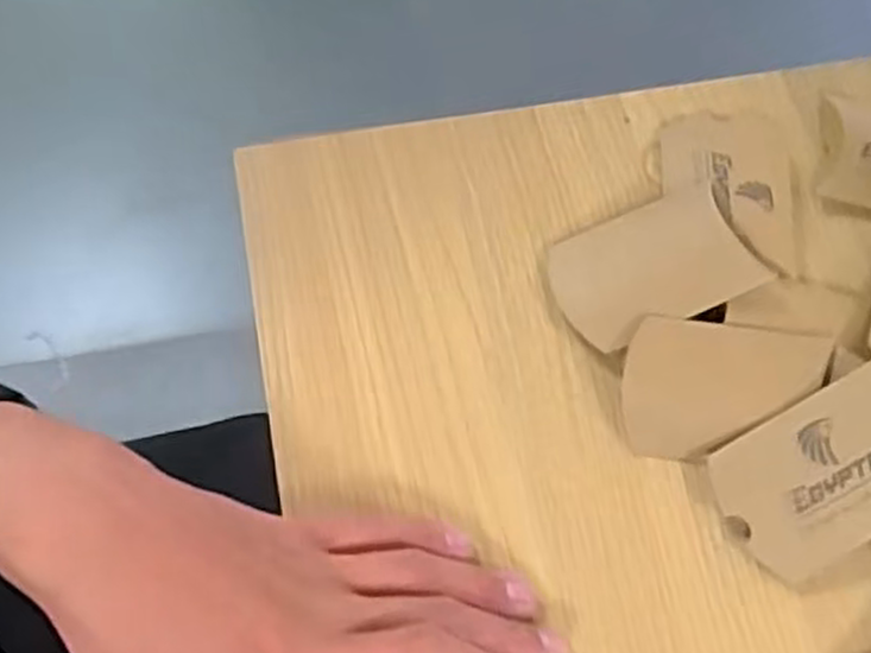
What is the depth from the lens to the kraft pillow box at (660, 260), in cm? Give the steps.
Edge pixels: (558, 309), (732, 231)
True size parallel to the image plane ≈ 8.6 cm
Size in the image = sqrt((732 - 558)^2 + (309 - 231)^2) = 191 px
Focal length ≈ 890 px
Depth = focal length * true size / size in the image = 890 * 8.6 / 191 = 40.1 cm
